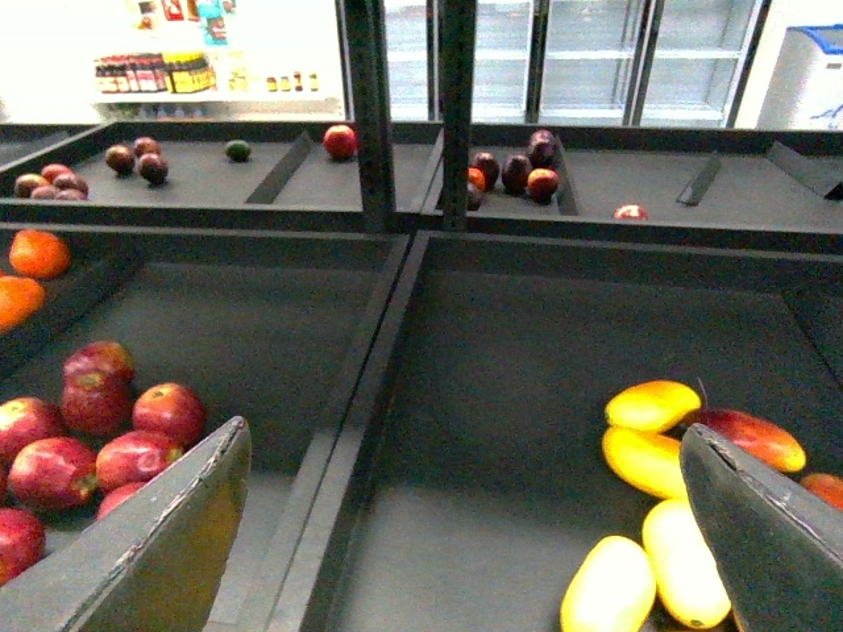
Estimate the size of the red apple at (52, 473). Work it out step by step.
Actual size ≈ 7.4 cm
Endpoints: (52, 437), (52, 510)
Apparent size = 510 − 437 = 73 px
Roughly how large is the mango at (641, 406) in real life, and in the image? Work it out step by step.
Actual size ≈ 10.7 cm
Endpoints: (606, 406), (700, 406)
Apparent size = 700 − 606 = 94 px
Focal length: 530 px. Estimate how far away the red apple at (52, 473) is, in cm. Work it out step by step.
Depth = focal length × actual size / apparent size = 530 × 7.4 / 73 = 53.7 cm
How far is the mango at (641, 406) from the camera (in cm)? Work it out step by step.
Depth = focal length × actual size / apparent size = 530 × 10.7 / 94 = 60.3 cm
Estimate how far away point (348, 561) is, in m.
0.509
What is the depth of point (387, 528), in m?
0.537
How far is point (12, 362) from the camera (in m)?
0.775
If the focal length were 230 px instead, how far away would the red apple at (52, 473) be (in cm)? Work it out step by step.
Depth = focal length × actual size / apparent size = 230 × 7.4 / 73 = 23.3 cm
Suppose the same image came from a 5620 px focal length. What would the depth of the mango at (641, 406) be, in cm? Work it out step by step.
Depth = focal length × actual size / apparent size = 5620 × 10.7 / 94 = 639.7 cm
